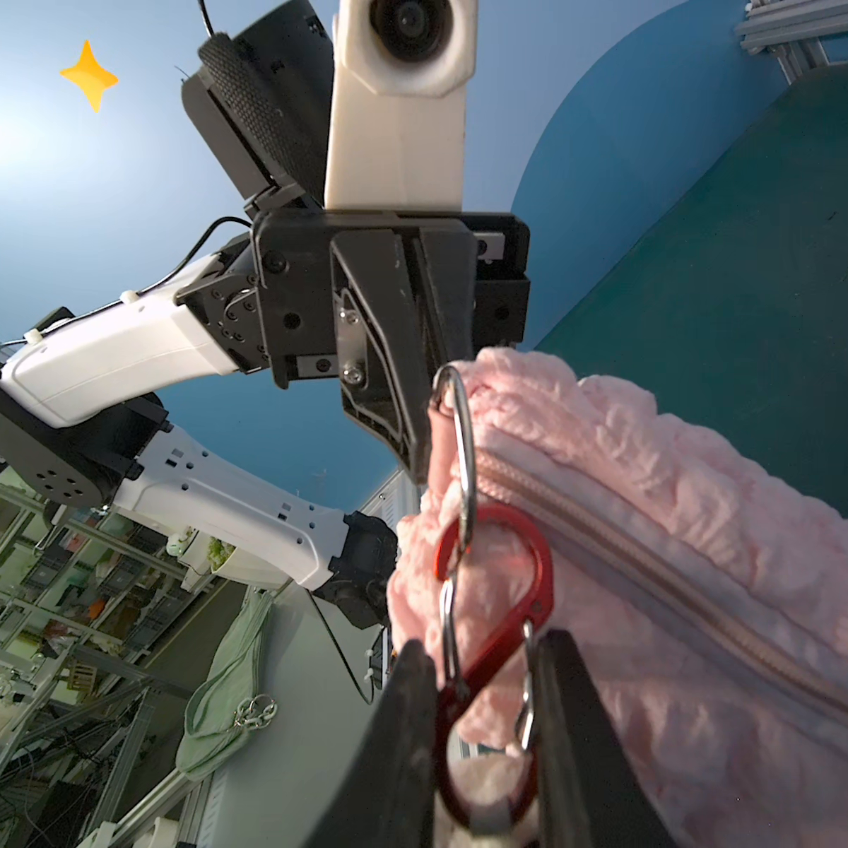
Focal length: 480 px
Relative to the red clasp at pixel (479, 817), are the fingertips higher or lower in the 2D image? higher
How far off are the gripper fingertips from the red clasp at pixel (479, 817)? 0.03 m
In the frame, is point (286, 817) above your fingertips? no
